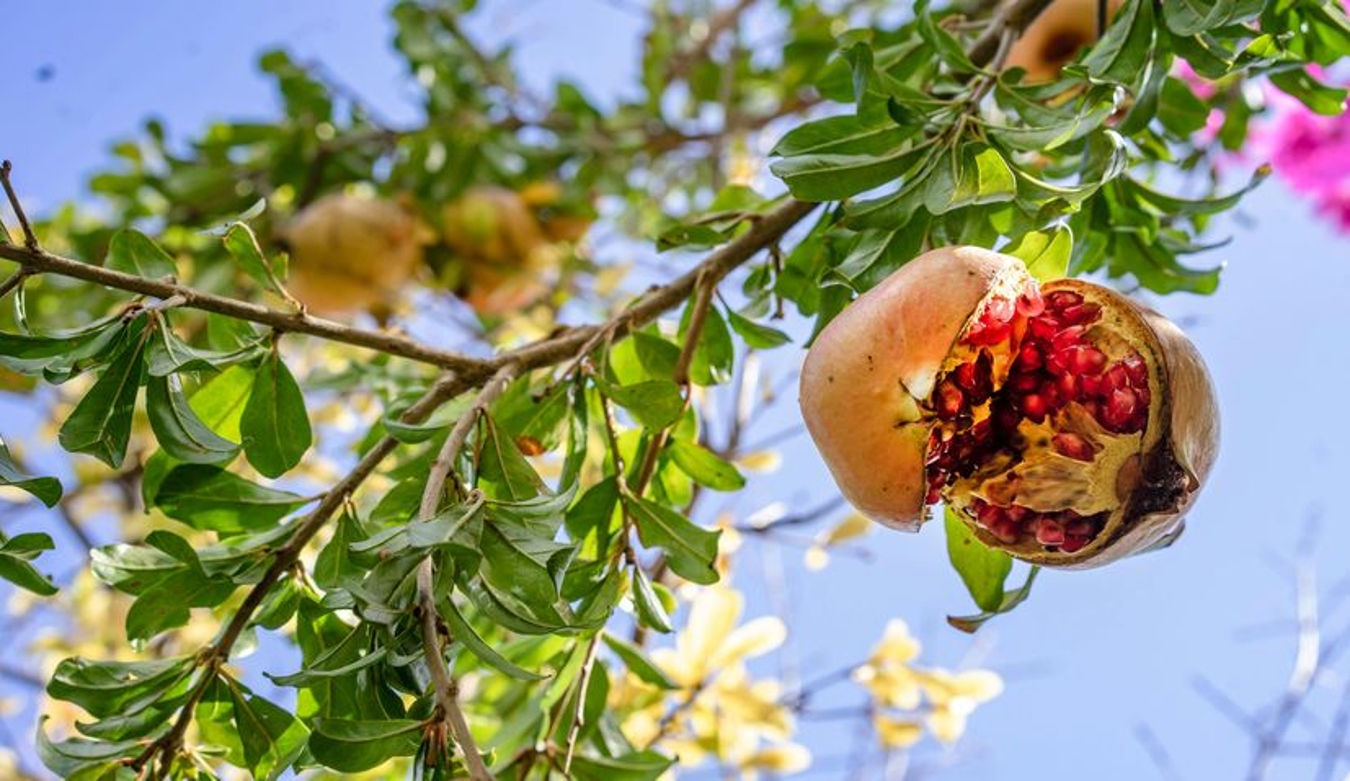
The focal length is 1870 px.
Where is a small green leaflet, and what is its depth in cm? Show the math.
Position in the image: (222, 500)
Edges: (159, 490), (306, 504)
Apparent size = sqrt((306 - 159)^2 + (504 - 490)^2) = 148 px
Actual size: about 3.6 cm
Depth = focal length * actual size / apparent size = 1870 * 3.6 / 148 = 45.5 cm
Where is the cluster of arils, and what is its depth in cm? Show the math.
Position in the image: (1034, 399)
Edges: (988, 530), (1070, 291)
Apparent size = sqrt((1070 - 988)^2 + (530 - 291)^2) = 253 px
Actual size: about 5.4 cm
Depth = focal length * actual size / apparent size = 1870 * 5.4 / 253 = 39.9 cm
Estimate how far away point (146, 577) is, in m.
0.424
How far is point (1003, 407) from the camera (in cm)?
40.6
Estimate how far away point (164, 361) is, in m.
0.395
